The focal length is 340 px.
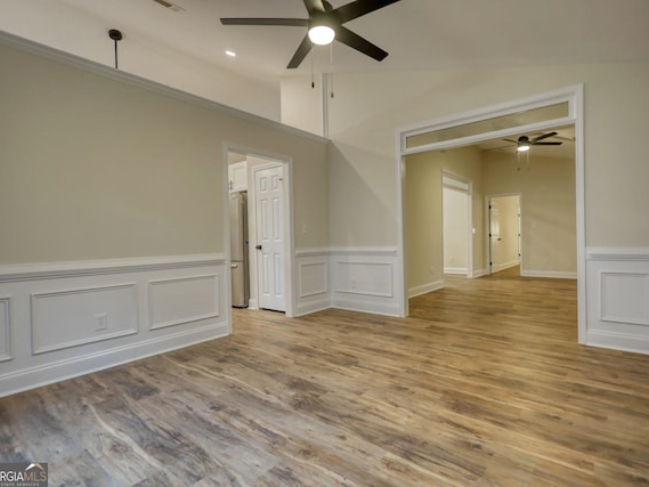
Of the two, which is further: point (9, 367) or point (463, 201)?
point (463, 201)

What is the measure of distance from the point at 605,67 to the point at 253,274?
479cm

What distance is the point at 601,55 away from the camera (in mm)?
2852

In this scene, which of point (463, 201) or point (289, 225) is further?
point (463, 201)

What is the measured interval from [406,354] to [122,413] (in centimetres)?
219

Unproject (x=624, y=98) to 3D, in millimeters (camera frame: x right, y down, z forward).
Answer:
(2681, -1294, 2876)

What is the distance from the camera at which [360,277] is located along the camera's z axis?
480 centimetres

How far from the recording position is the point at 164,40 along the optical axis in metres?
4.38

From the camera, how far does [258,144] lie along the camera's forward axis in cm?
412

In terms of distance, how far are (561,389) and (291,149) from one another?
3.83m

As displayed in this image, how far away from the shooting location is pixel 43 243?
8.69 ft

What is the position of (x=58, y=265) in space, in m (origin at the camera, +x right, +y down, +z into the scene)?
(-2.05, 0.17, 2.70)

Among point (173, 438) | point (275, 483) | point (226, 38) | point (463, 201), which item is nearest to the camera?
point (275, 483)

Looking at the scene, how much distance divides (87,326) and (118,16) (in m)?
3.42

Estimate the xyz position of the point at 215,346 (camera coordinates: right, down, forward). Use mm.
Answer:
(-1104, 1043, 3477)

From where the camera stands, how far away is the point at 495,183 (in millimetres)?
8591

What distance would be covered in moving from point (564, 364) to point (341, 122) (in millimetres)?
3954

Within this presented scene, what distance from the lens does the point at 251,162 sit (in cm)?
519

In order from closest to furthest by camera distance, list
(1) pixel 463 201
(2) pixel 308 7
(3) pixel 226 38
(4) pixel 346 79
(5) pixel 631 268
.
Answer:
1. (2) pixel 308 7
2. (5) pixel 631 268
3. (3) pixel 226 38
4. (4) pixel 346 79
5. (1) pixel 463 201

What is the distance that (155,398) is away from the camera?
2.35 m

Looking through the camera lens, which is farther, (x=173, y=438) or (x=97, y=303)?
(x=97, y=303)

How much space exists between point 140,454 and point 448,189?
338 inches

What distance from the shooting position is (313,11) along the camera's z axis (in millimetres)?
2361
